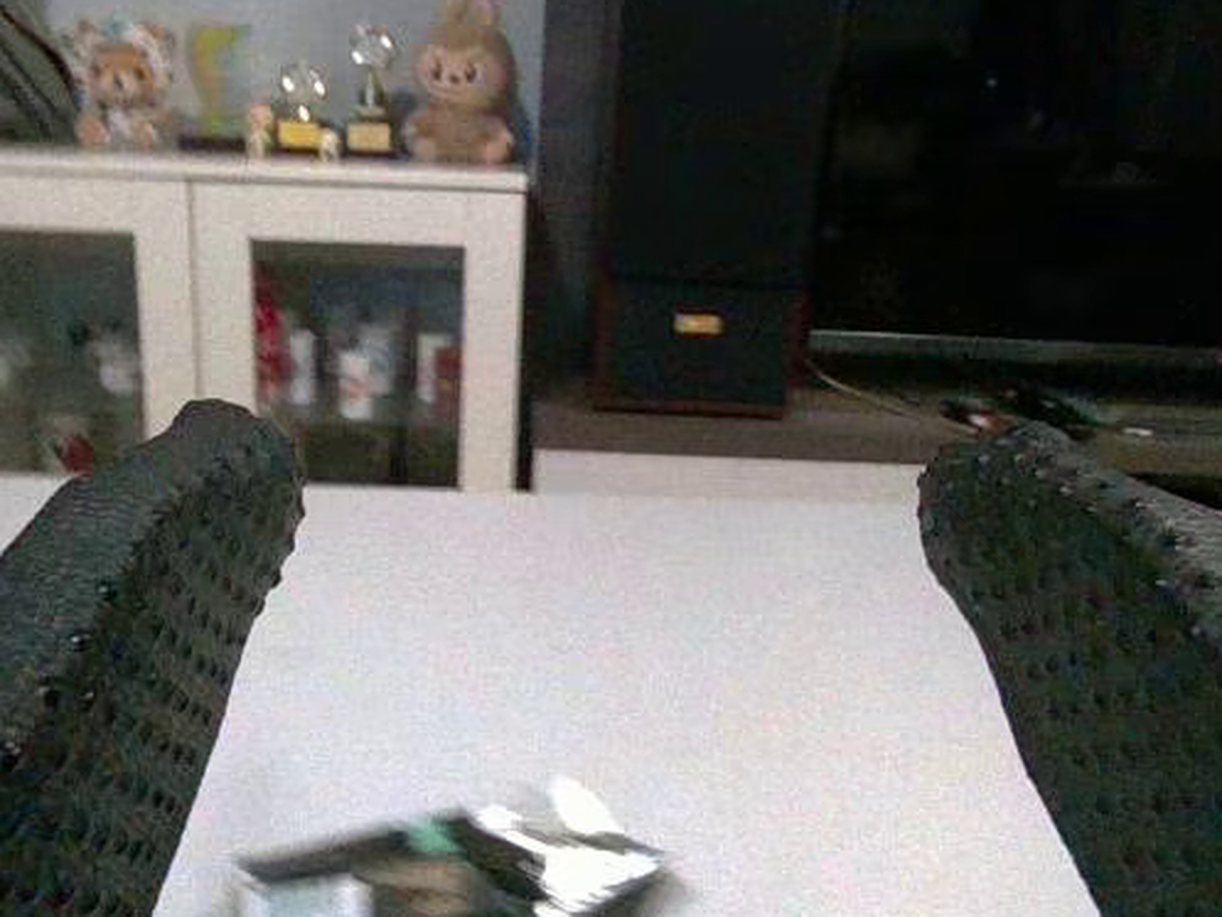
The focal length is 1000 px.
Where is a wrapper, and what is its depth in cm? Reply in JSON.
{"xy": [451, 881], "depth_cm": 30.0}
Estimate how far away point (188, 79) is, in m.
1.211
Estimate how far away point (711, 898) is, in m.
0.310
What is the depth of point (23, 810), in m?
0.058
